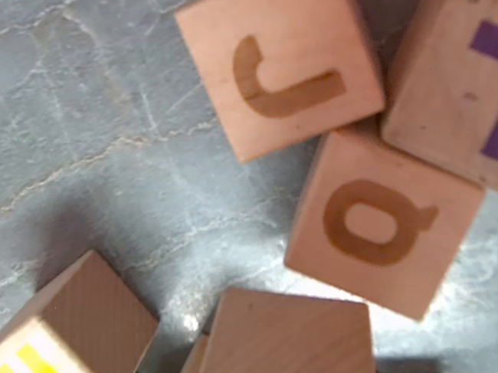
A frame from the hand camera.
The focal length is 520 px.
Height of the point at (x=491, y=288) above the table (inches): 0.0
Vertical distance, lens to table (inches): 4.7
